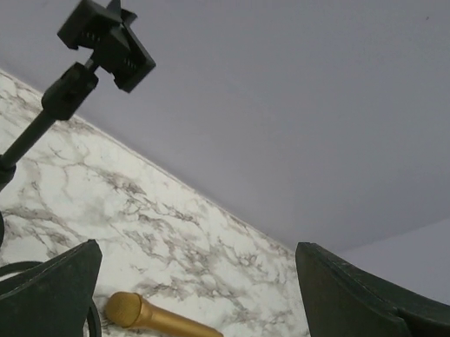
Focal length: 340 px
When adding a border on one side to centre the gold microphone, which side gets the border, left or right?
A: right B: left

B

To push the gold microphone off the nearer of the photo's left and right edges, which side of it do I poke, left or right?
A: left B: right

B

